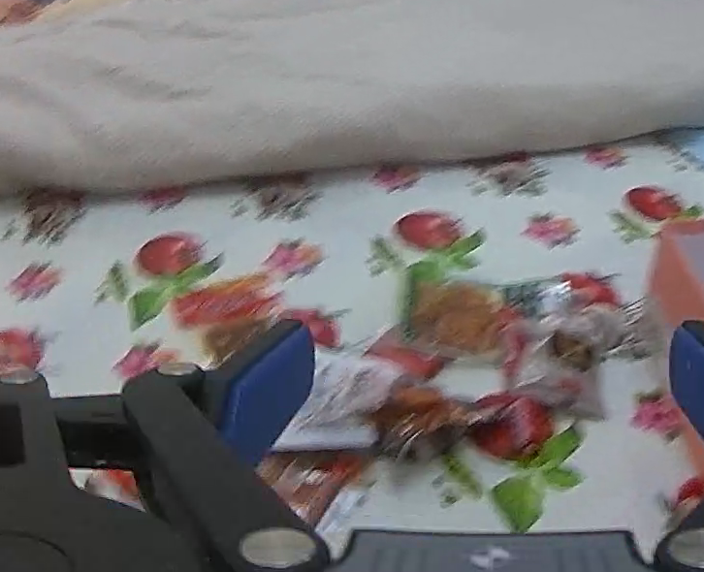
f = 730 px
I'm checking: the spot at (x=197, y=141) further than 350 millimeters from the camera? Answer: Yes.
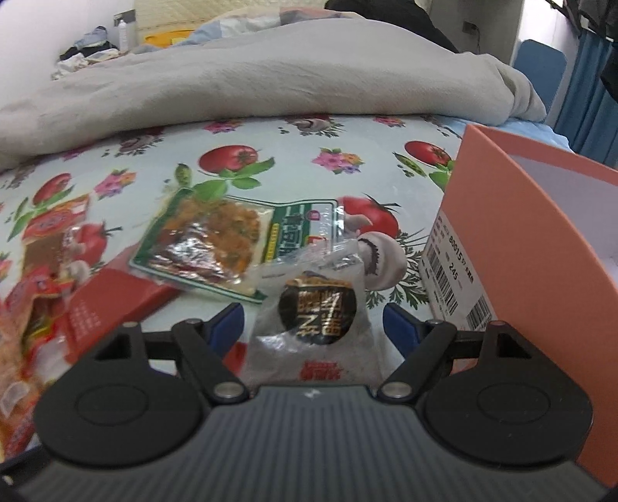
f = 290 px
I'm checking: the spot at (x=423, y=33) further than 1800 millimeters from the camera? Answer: No.
